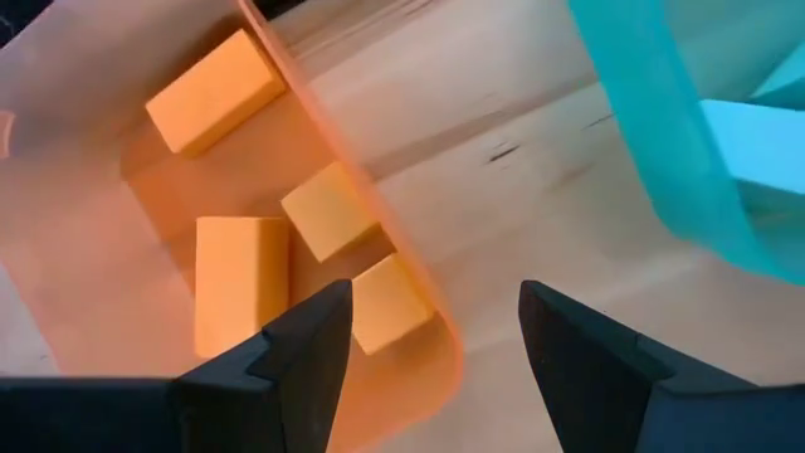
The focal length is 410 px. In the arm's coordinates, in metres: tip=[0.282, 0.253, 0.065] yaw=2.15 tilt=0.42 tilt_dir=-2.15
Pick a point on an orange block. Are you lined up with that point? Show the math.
Orange block: at (233, 82)
Where the gripper would land: (457, 277)
Gap right in the picture ≈ -0.100 m
Gap up in the picture ≈ 0.089 m
Picture right, in the arm's axes = (cos(yaw), sin(yaw)) = (cos(2.15), sin(2.15)) = (-0.547, 0.837)
Picture up, in the arm's axes = (-sin(yaw), cos(yaw)) = (-0.837, -0.547)
Move = gap right * picture right + gap up * picture up = -0.100 * (-0.547, 0.837) + 0.089 * (-0.837, -0.547) = (-0.020, -0.132) m
New position = tip + move = (0.282, 0.253) + (-0.020, -0.132) = (0.262, 0.121) m
Length of the move = sqrt((-0.020)^2 + (-0.132)^2) = 0.134 m
Lined up (within 0.02 m)? 0.134 >= 0.02, so no
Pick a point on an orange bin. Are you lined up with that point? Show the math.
Orange bin: at (107, 300)
Where the gripper would land: (457, 277)
Gap right in the picture ≈ -0.159 m
Gap up in the picture ≈ -0.011 m
Picture right, in the arm's axes = (cos(yaw), sin(yaw)) = (cos(2.15), sin(2.15)) = (-0.547, 0.837)
Picture up, in the arm's axes = (-sin(yaw), cos(yaw)) = (-0.837, -0.547)
Move = gap right * picture right + gap up * picture up = -0.159 * (-0.547, 0.837) + (-0.011) * (-0.837, -0.547) = (0.096, -0.127) m
New position = tip + move = (0.282, 0.253) + (0.096, -0.127) = (0.378, 0.126) m
Length of the move = sqrt(0.096^2 + (-0.127)^2) = 0.159 m
Lined up (within 0.02 m)? 0.159 >= 0.02, so no
